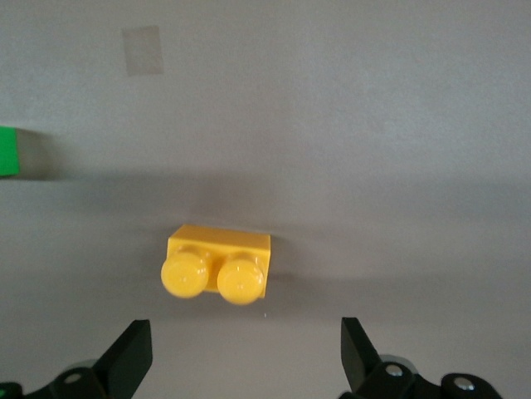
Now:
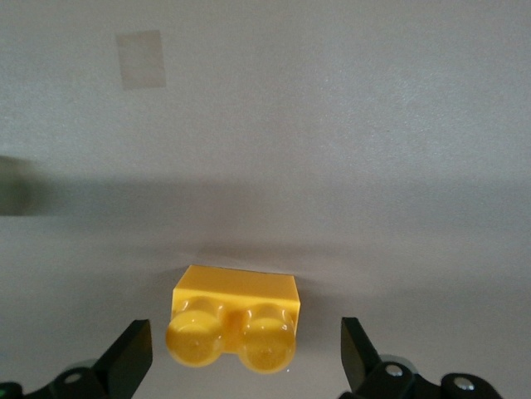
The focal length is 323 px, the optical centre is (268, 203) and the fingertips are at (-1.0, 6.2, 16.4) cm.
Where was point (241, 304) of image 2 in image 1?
[223, 251]
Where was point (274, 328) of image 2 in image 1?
[247, 269]
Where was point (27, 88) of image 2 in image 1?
[48, 73]
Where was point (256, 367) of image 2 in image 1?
[232, 298]
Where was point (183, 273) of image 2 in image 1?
[177, 229]
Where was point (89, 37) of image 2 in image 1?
[99, 31]
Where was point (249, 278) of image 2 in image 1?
[231, 234]
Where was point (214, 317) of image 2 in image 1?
[200, 259]
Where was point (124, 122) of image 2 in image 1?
[129, 103]
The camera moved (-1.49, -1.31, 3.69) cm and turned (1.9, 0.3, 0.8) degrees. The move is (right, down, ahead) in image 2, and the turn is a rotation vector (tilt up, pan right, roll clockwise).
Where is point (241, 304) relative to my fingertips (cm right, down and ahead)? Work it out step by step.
Same point in image 1: (223, 251)
Lens distortion: small
Corrected for the turn = (223, 251) rotated by (-1.9, -0.3, -0.8) degrees = (222, 263)
Parallax in y = 263 - 304 = -41 px
Pixels from centre = 263 - 203 = 60 px
Depth = (focal length × move down - pixels from centre × move ahead) / parallax = (323 × (-1.31) - 60 × 3.69) / (-41) = (-423.13 - 221.4) / (-41) = -644.53 / (-41) = 15.7 cm
Right of the camera = (x - centre x) × depth / focal length = (241 - 268) × 15.7 / 323 = -1.3 cm
Down from the camera = (y - centre y) × depth / focal length = (304 - 203) × 15.7 / 323 = 4.9 cm
From the fingertips = (right, down, depth) - fingertips = (-1.3, 4.9, 15.7) - (-1.0, 6.2, 16.4) = (-0.3, -1.3, -0.7) cm
If I closed now, would that point be between the fingertips? maybe
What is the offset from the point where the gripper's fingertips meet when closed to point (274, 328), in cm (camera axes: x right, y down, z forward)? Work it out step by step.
Same point in image 1: (247, 269)
Lens distortion: small
Corrected for the turn = (247, 269) rotated by (-1.9, -0.3, -0.8) degrees = (246, 281)
Parallax in y = 281 - 328 = -47 px
Pixels from centre = 281 - 203 = 78 px
Depth = (focal length × move down - pixels from centre × move ahead) / parallax = (323 × (-1.31) - 78 × 3.69) / (-47) = (-423.13 - 287.82) / (-47) = -710.95 / (-47) = 15.1 cm
Right of the camera = (x - centre x) × depth / focal length = (274 - 268) × 15.1 / 323 = 0.3 cm
Down from the camera = (y - centre y) × depth / focal length = (328 - 203) × 15.1 / 323 = 5.8 cm
From the fingertips = (right, down, depth) - fingertips = (0.3, 5.8, 15.1) - (-1.0, 6.2, 16.4) = (1.3, -0.4, -1.3) cm
If I closed now, would that point be between the fingertips? yes
